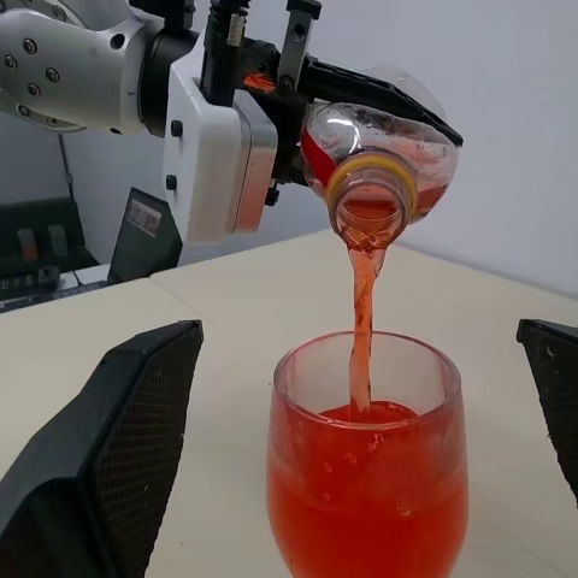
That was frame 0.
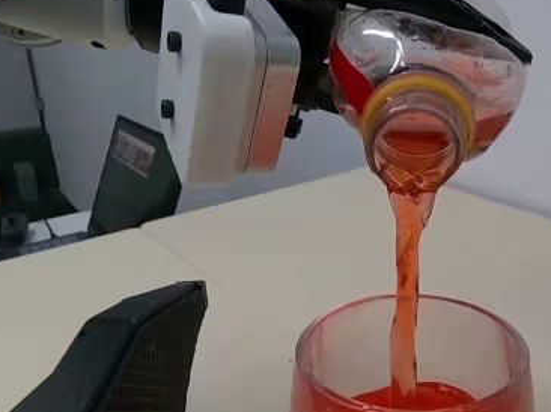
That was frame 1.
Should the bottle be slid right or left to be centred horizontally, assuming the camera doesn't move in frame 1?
Left
